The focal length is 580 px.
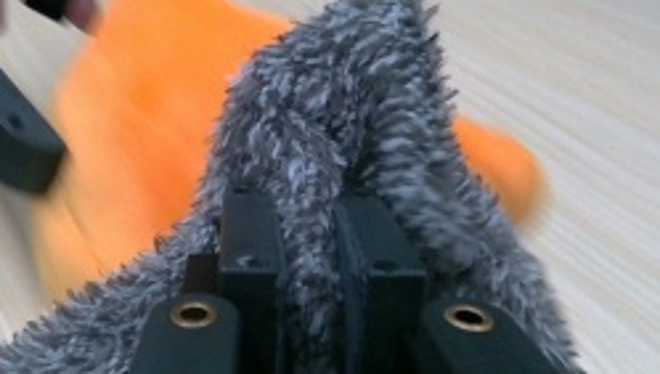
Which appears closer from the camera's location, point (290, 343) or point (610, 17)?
point (290, 343)

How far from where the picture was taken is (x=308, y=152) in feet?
0.30

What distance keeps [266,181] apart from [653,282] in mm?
218

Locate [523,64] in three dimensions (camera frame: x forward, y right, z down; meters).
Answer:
(0.376, 0.117, -0.075)

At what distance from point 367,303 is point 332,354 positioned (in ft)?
0.04

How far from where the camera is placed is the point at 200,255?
0.09 m

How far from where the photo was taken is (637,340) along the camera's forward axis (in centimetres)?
23.2

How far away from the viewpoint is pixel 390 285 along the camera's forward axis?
2.82 inches

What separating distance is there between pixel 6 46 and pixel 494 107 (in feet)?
1.00

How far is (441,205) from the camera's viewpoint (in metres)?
0.10

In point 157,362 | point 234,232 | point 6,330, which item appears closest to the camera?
point 157,362

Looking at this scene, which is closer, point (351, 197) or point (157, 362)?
point (157, 362)

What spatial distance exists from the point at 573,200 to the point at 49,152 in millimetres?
240

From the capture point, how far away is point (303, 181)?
8.9 cm

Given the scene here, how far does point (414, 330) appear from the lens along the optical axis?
72 millimetres

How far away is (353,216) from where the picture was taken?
0.09 m

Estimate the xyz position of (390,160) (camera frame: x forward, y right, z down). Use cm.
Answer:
(9.6, 0.9, -0.4)

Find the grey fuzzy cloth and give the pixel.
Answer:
(367,86)
